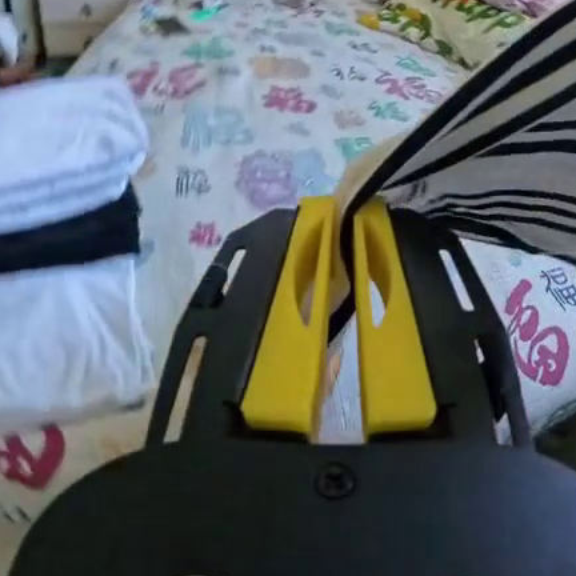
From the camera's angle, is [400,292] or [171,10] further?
[171,10]

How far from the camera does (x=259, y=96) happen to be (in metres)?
0.799

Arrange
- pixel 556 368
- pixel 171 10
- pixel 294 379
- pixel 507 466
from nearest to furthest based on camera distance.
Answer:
pixel 507 466, pixel 294 379, pixel 556 368, pixel 171 10

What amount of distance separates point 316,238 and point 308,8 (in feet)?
5.444

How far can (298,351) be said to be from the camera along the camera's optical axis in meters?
0.079

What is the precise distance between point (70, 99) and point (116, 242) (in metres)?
0.190

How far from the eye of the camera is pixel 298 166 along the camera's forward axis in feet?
2.179

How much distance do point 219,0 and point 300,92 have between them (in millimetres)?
792

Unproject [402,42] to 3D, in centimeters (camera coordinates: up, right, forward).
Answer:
(95.4, 43.5, 120.1)

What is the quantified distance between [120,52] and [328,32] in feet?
2.470

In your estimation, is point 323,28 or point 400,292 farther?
point 323,28

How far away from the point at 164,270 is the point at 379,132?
551 millimetres

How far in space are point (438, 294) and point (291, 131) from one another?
2.365 feet

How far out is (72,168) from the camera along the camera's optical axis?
0.374 m

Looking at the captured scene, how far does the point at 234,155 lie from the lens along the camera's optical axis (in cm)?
65.9

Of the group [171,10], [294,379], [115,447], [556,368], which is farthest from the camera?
[171,10]

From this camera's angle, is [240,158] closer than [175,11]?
Yes

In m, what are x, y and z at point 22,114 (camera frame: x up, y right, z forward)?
(0.179, -0.329, 0.358)

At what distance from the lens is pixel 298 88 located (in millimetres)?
843

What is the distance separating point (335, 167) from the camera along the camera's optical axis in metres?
0.674

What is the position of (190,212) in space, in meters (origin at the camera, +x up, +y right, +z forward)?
(0.111, -0.154, 0.570)

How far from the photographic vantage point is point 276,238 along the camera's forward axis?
102mm

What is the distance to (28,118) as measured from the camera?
36.0 centimetres
